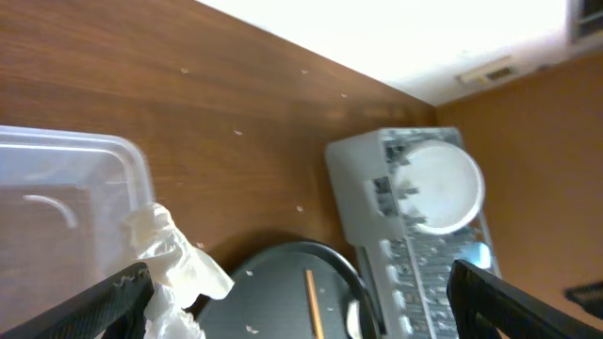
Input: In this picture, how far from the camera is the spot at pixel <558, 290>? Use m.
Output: 0.835 metres
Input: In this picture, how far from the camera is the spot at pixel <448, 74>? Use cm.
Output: 81.9 centimetres
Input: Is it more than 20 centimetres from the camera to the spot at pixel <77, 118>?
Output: yes
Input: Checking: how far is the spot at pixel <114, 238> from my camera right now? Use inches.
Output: 10.4 inches
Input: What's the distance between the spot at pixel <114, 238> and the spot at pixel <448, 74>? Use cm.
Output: 84.9 centimetres
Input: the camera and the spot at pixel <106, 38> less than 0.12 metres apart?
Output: no
